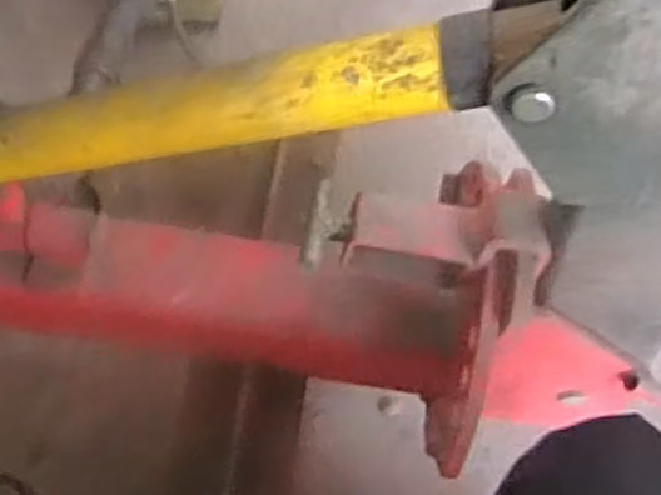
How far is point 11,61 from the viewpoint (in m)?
1.13

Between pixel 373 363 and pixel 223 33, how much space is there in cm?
60.5

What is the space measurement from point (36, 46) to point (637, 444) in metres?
0.94

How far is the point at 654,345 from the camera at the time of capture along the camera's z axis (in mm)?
786

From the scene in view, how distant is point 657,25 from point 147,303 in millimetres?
488

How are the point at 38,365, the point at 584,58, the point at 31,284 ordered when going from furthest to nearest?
the point at 38,365 > the point at 31,284 > the point at 584,58

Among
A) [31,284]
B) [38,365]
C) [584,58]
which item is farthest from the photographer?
[38,365]

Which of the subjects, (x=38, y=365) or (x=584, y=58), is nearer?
(x=584, y=58)

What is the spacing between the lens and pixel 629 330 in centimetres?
74.6

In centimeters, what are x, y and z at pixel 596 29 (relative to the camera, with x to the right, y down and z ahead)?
(14.0, -11.5, 49.0)

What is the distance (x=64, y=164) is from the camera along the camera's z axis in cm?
64.1

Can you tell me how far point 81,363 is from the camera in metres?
0.93

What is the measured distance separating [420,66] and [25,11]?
831 millimetres

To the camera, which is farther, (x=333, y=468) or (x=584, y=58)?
(x=333, y=468)

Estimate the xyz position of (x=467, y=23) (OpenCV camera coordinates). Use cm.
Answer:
(8.1, -13.5, 55.1)

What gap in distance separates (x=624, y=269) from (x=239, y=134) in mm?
298

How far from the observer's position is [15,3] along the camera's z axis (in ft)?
3.97

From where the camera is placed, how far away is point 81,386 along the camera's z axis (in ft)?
3.03

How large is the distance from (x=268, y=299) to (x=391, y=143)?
0.27 m

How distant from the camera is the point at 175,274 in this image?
801mm

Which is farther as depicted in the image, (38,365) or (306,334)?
(38,365)

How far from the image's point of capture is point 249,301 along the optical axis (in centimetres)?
80.3

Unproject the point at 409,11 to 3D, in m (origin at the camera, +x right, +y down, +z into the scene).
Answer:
(0.105, -0.318, 1.233)
